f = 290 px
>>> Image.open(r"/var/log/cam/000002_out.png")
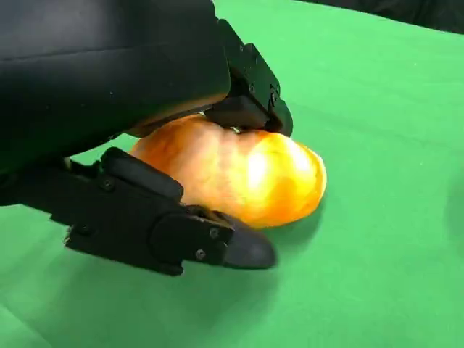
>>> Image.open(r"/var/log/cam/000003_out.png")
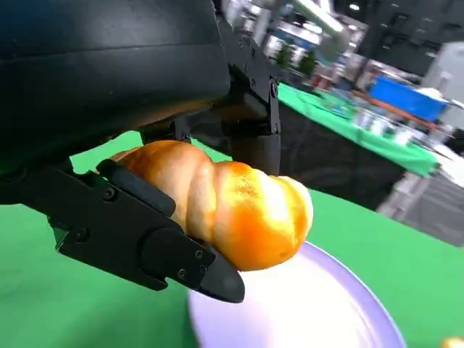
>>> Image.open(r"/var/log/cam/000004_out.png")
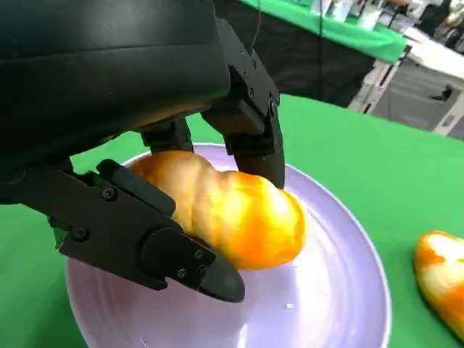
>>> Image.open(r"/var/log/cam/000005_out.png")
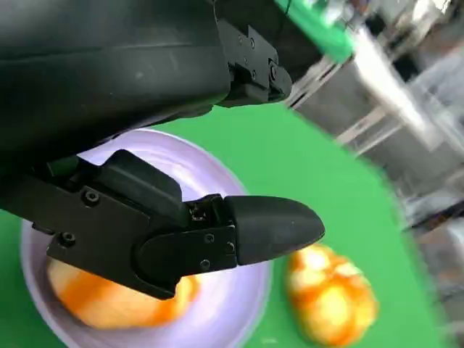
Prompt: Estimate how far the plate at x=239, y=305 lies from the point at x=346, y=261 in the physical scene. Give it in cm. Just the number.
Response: 17.2

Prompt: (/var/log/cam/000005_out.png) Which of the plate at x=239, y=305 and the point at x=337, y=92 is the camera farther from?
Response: point at x=337, y=92

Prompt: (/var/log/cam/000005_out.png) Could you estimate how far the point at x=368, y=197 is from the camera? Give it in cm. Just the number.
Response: 56.4

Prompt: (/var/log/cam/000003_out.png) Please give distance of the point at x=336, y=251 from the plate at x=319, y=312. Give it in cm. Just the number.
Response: 13.4

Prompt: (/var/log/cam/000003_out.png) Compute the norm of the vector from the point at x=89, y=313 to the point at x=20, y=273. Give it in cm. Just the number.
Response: 6.1

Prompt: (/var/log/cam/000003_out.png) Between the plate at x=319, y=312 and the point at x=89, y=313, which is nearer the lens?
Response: point at x=89, y=313

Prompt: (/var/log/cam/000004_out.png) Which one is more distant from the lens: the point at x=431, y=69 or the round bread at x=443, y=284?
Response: point at x=431, y=69

